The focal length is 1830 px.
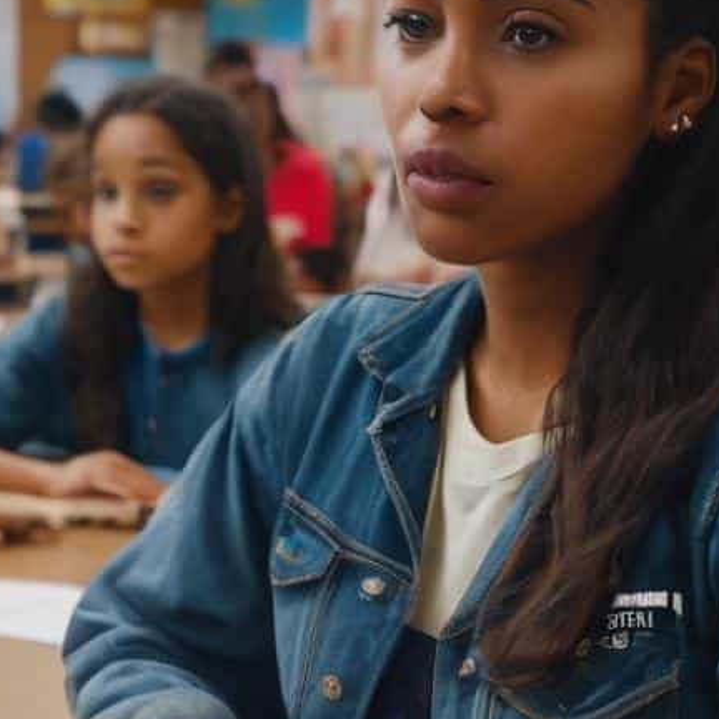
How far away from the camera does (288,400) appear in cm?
118

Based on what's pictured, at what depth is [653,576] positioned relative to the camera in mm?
930

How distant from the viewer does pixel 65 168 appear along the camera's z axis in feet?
10.6

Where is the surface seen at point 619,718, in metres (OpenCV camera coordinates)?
(0.13, 0.18, 0.92)

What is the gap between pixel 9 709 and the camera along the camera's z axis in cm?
138

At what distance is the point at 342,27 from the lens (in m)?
8.71

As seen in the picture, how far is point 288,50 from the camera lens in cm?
896

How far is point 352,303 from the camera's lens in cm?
121

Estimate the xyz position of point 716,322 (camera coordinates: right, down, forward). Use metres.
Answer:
(0.19, -0.02, 0.98)

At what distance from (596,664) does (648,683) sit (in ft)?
0.10

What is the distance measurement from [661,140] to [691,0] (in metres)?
0.08

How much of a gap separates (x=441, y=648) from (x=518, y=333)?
202 mm

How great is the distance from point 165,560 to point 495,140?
1.26ft

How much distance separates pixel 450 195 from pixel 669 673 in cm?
28

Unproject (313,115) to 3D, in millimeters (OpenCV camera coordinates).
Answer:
(-218, -1151, 8801)

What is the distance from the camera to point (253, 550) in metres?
1.18

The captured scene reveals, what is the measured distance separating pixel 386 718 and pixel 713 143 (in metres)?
0.37

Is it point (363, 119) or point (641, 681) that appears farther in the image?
point (363, 119)

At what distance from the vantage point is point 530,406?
1078mm
